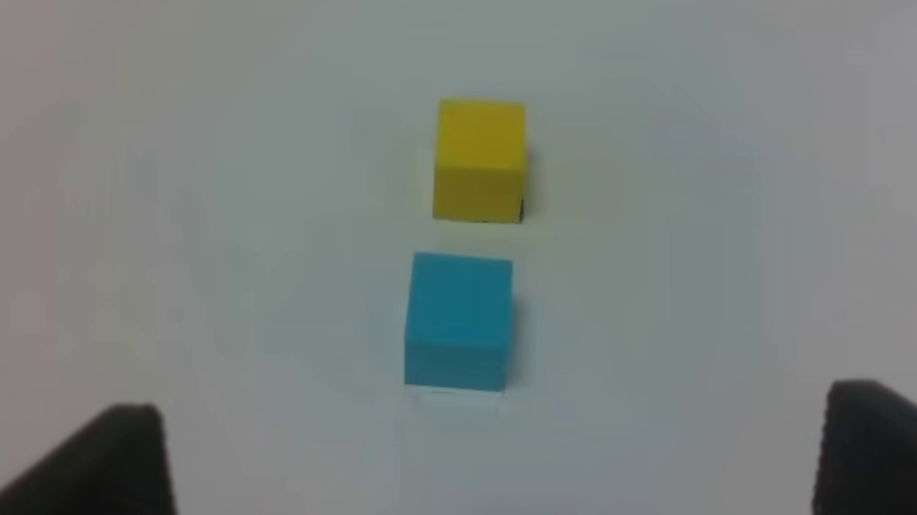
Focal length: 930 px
(1) What distance lies between the blue cube at (460, 320) and the tips of the gripper?
Solution: 0.249 m
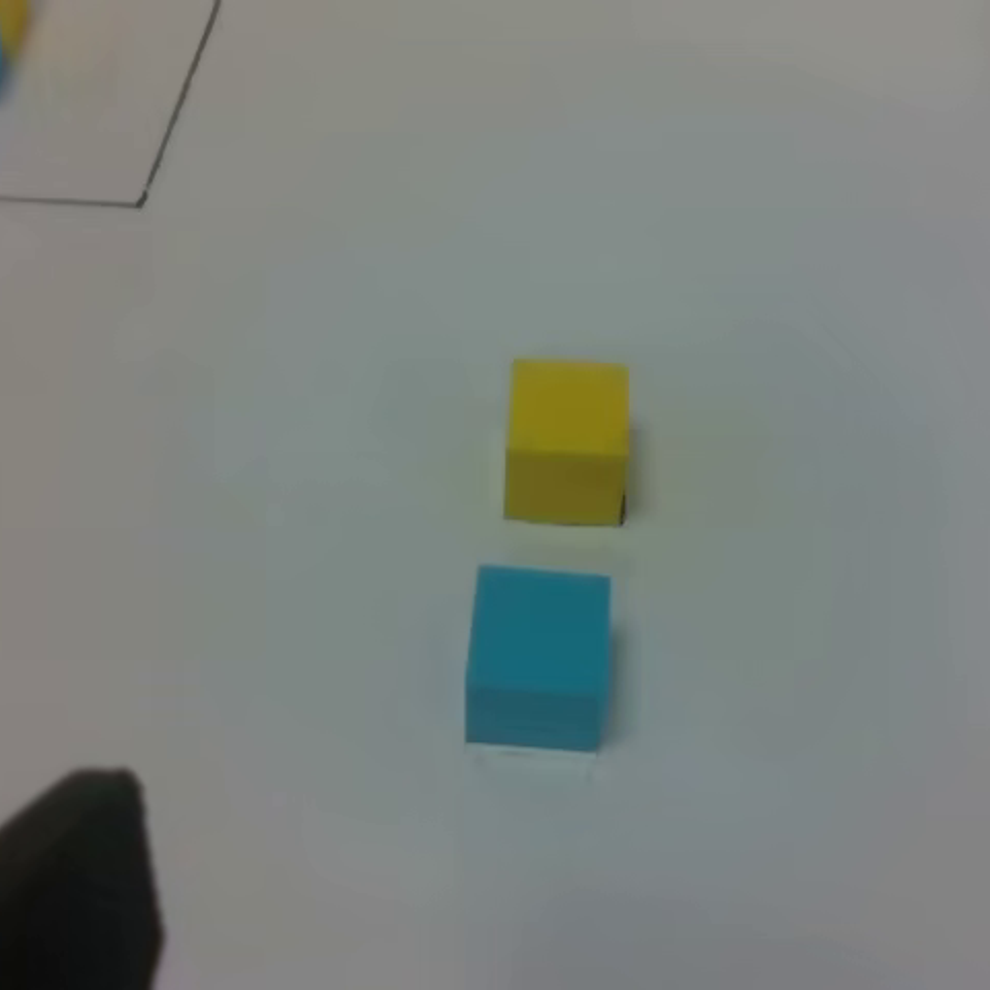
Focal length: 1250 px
(2) What distance lies between the blue block and the tips of the gripper?
Solution: 0.248 m
